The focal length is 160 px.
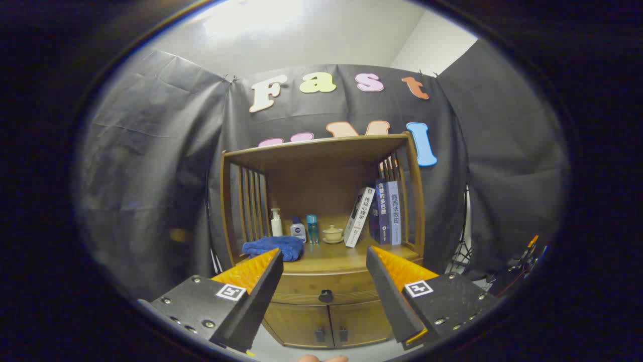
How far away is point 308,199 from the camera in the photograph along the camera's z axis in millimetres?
771

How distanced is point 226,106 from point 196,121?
28.2cm

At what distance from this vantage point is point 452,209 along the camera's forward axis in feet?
2.640

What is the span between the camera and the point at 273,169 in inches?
27.32

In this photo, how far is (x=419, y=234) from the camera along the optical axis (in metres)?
0.372

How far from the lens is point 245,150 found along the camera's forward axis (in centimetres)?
43.2

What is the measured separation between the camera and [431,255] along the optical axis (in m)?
0.802

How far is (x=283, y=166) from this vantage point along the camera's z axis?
65.6 cm

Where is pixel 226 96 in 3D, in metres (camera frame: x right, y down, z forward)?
(-0.729, -0.773, 0.869)

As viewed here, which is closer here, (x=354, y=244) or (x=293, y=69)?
(x=354, y=244)

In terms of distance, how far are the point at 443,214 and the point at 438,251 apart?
283 mm

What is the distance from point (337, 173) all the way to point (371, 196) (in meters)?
0.260

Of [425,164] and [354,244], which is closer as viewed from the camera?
[354,244]

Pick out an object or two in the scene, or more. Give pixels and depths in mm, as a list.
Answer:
- countertop (331, 259): 457 mm
- white pump bottle (276, 222): 683 mm
- small dark knob (326, 295): 329 mm
- small white-and-blue bottle (298, 230): 696 mm
- blue cloth (273, 244): 476 mm
- lidded tea cup (332, 234): 634 mm

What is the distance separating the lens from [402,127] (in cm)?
86.6

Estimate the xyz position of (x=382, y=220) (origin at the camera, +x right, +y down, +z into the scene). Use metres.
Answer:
(0.198, 0.132, 0.533)

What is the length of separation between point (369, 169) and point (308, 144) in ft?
1.369

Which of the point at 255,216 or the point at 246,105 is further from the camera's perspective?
the point at 246,105
